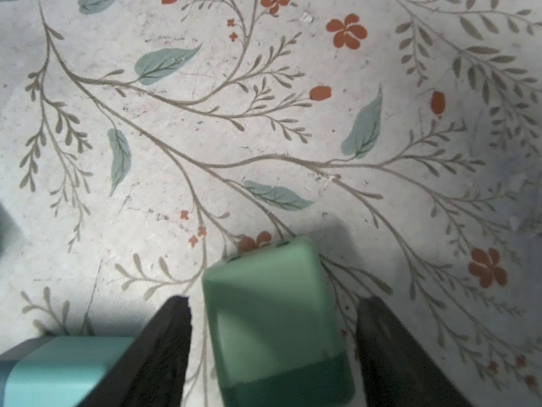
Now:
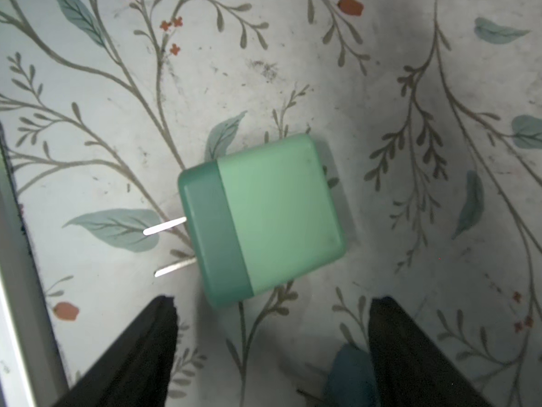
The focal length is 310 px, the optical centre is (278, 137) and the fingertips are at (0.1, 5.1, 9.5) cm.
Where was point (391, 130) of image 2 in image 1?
[32, 134]
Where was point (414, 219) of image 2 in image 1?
[72, 197]
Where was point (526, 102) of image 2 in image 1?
[143, 43]
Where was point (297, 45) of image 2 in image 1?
out of view
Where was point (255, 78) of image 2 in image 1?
out of view
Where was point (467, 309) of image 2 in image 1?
[142, 249]
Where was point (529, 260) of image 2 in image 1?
[185, 176]
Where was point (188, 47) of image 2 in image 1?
out of view
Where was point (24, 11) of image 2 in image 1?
out of view
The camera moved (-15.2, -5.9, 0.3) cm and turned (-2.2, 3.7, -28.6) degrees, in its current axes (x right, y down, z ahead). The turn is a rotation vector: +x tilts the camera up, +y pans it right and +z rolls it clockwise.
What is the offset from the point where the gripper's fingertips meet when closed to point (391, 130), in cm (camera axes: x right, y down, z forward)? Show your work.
In image 1: (32, 134)
Lens distortion: small
Corrected for the turn = (32, 134) rotated by (2.2, -3.7, 28.6) degrees = (33, -8)
Shift in x = 33 - 391 = -358 px
Pixels from centre = 33 - 278 = -245 px
Depth = (focal length * move right - pixels from centre * move ahead) / shift = (310 * (-15.2) - (-245) * 0.3) / (-358) = (-4712 - (-73.5)) / (-358) = -4638.5 / (-358) = 13.0 cm
Right of the camera = (x - centre x) * depth / focal length = (391 - 278) * 13.0 / 310 = 4.7 cm
Down from the camera = (y - centre y) * depth / focal length = (130 - 137) * 13.0 / 310 = -0.3 cm
Offset = (right, down, depth) - fingertips = (4.7, -0.3, 13.0) - (0.1, 5.1, 9.5) = (4.6, -5.4, 3.5) cm
Would the fingertips close on that exact spot? no
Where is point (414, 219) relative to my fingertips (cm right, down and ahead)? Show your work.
In image 1: (72, 197)
Lens distortion: small
Corrected for the turn = (72, 197) rotated by (2.2, -3.7, 28.6) degrees = (42, 72)
Shift in x = 42 - 414 = -372 px
Pixels from centre = 42 - 278 = -236 px
Depth = (focal length * move right - pixels from centre * move ahead) / shift = (310 * (-15.2) - (-236) * 0.3) / (-372) = (-4712 - (-70.8)) / (-372) = -4641.2 / (-372) = 12.5 cm
Right of the camera ≈ 5.5 cm
Down from the camera ≈ 3.1 cm
Offset = (right, down, depth) - fingertips = (5.5, 3.1, 12.5) - (0.1, 5.1, 9.5) = (5.4, -2.0, 3.0) cm
Would the fingertips close on that exact spot? no
